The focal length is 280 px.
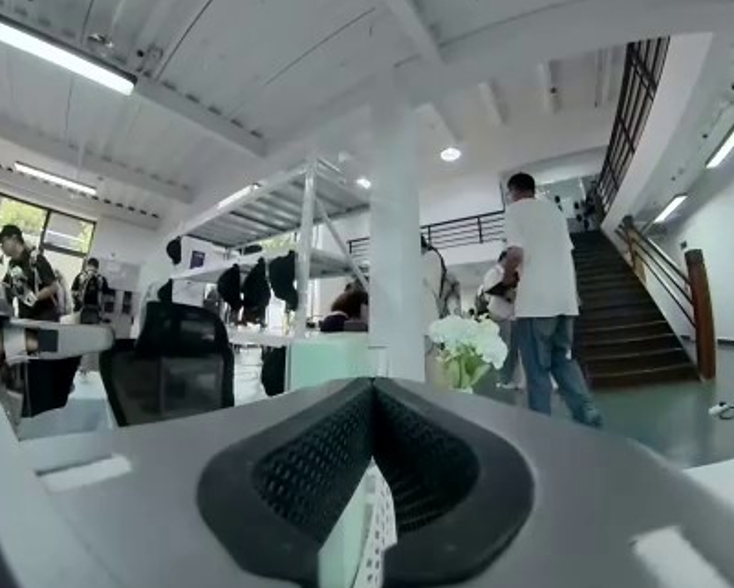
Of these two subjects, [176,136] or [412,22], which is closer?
[412,22]

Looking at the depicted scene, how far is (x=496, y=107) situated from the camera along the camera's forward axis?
540.8 centimetres

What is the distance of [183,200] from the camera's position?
11.354ft

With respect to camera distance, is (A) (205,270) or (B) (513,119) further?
(B) (513,119)

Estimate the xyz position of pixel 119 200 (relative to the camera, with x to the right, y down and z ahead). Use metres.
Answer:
(-4.446, -1.450, 3.804)

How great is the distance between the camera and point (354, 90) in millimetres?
1762

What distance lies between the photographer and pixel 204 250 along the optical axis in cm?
548.8

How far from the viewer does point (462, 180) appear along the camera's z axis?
22.222ft

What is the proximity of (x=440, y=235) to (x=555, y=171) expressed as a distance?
3620mm

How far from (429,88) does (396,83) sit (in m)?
0.241

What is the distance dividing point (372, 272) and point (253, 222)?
1.164 metres

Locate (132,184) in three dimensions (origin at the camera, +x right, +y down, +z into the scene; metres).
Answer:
(-3.158, -1.314, 2.861)

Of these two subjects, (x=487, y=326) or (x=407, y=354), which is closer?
(x=487, y=326)

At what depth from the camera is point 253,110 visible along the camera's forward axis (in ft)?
6.574

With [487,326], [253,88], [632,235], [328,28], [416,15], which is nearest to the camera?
[487,326]

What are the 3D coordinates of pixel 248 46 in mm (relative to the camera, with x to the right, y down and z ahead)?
(-847, -1645, 1342)

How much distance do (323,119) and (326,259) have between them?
4.363 ft

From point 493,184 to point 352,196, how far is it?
6.235 metres

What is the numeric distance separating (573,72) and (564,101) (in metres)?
0.973

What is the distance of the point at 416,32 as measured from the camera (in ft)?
3.664

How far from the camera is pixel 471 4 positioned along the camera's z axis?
1015 mm

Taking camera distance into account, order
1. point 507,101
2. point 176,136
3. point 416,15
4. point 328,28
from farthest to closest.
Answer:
point 507,101 → point 176,136 → point 328,28 → point 416,15

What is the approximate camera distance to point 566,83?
4.178m
